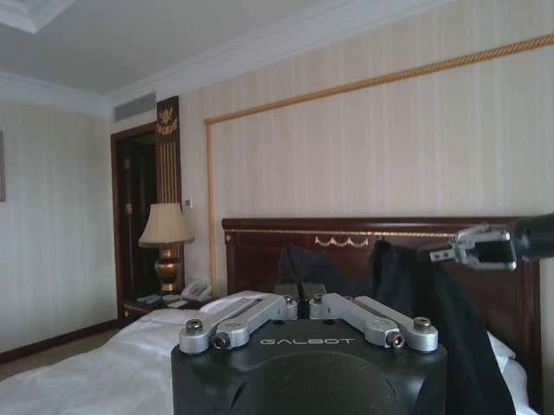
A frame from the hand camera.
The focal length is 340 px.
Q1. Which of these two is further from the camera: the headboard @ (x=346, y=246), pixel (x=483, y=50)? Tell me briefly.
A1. The headboard @ (x=346, y=246) is the more distant one.

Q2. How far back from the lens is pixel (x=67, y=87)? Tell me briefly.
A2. Its depth is about 3.31 m.

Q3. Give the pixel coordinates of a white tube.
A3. I can't see the white tube here.

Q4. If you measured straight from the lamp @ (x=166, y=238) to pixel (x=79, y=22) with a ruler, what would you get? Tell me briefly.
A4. Best guess: 1.55 m.

